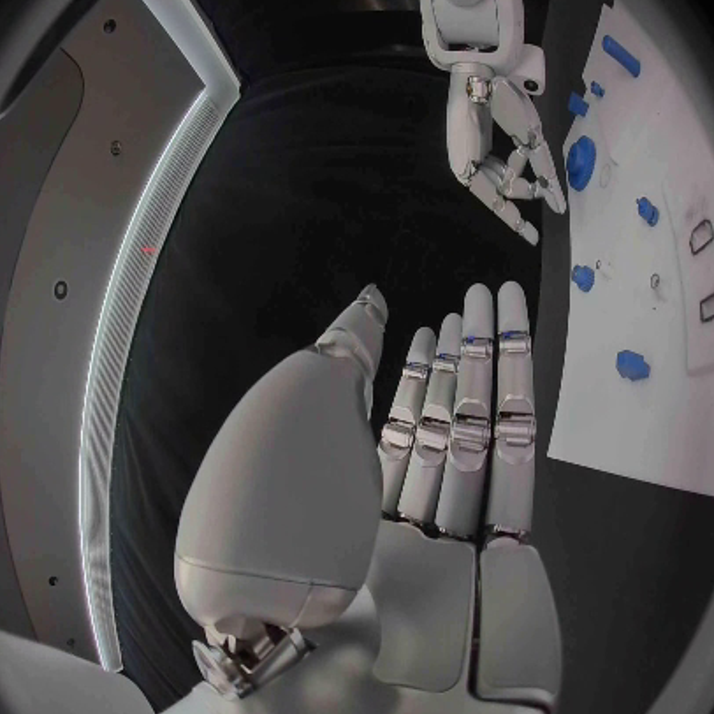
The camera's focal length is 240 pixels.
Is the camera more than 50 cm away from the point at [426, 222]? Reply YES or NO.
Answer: YES
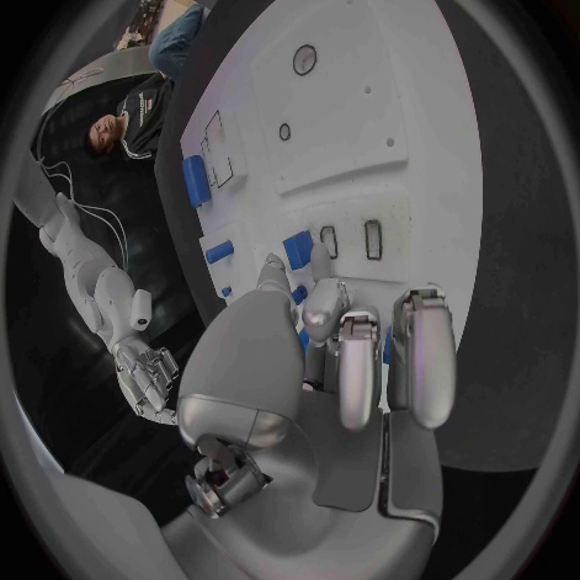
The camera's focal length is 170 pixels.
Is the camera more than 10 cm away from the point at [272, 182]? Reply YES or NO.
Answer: YES
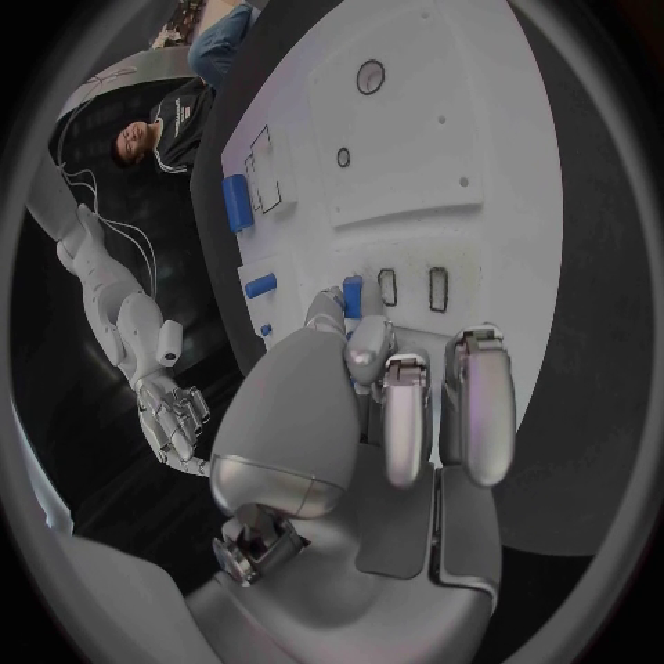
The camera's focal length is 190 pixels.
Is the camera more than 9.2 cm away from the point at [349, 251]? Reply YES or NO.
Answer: YES
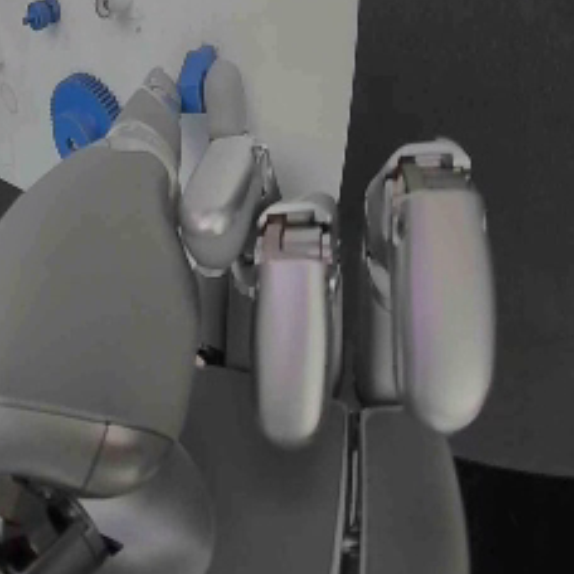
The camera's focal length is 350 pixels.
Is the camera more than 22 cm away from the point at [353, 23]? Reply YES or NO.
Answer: NO
